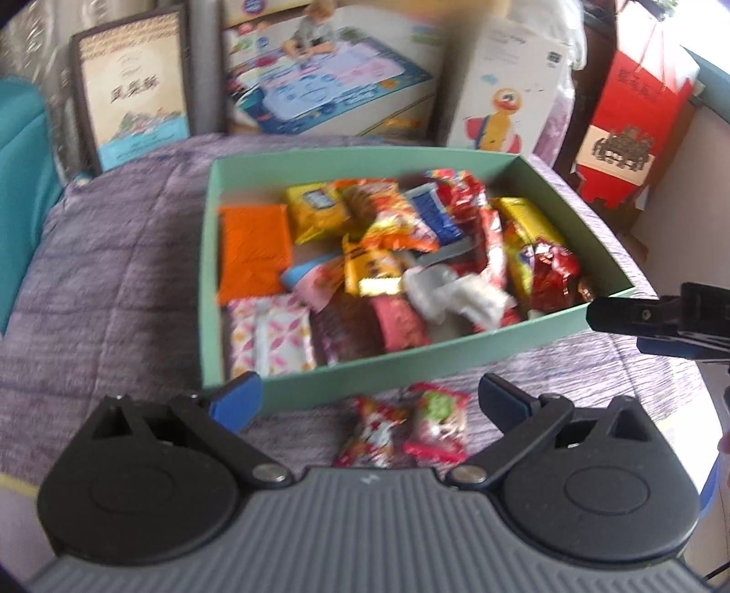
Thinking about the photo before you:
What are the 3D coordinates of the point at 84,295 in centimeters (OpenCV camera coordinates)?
(-27.3, 0.2, 24.2)

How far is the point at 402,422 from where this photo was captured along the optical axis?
0.698 feet

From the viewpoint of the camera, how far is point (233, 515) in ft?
0.152

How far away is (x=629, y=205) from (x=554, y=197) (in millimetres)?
931

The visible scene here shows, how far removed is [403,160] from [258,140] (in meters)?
0.221

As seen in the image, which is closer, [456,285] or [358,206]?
[456,285]

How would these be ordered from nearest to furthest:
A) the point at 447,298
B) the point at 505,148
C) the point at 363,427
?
the point at 363,427 → the point at 447,298 → the point at 505,148

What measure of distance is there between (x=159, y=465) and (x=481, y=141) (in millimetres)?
518

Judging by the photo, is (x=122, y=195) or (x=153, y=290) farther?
(x=122, y=195)

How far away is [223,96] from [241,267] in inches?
12.62

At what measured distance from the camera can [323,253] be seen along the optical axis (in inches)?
11.86

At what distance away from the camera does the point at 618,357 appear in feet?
0.915

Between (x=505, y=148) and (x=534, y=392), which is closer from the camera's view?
(x=534, y=392)

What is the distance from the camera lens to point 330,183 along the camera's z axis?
346 mm

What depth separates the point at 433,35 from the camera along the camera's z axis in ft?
1.217

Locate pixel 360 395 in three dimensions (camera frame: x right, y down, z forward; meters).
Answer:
(-0.005, 0.069, 0.219)

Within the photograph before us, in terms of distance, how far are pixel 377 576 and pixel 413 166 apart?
387 mm

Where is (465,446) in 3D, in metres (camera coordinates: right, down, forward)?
(0.062, 0.097, 0.194)

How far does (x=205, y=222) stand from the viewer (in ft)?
0.780

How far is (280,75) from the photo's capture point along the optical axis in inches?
15.20

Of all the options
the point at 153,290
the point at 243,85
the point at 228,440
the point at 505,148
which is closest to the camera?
the point at 228,440

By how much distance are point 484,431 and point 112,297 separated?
33.3cm

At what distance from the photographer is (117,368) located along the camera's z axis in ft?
0.683
